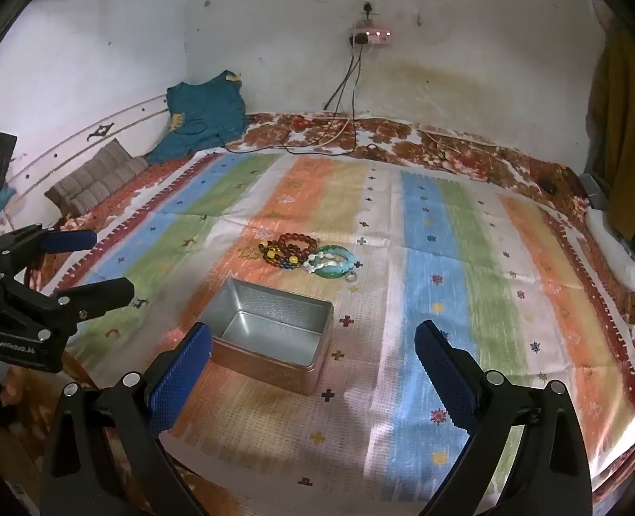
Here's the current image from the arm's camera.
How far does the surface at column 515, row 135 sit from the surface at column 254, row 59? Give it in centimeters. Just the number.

124.5

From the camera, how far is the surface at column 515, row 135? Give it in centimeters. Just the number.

77.5

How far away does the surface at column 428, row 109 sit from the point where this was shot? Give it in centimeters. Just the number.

87.1

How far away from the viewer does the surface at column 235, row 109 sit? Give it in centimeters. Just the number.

99.2

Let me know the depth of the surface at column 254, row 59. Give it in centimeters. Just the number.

91.9

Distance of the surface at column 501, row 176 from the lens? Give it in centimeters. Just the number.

73.0

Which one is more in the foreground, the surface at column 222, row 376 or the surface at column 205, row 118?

surface at column 222, row 376

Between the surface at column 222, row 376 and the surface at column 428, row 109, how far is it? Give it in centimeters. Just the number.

113.0

